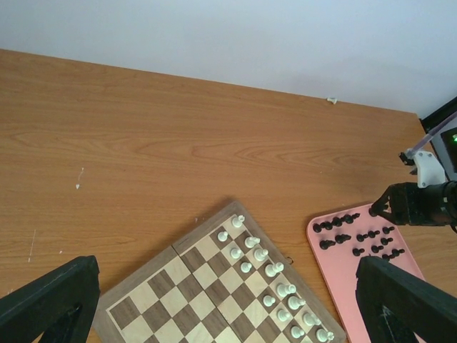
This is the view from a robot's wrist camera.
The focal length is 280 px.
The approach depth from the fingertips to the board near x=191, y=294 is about 22.6 cm.
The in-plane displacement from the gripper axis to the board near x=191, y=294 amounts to 5.4 cm left and 26.5 cm down.
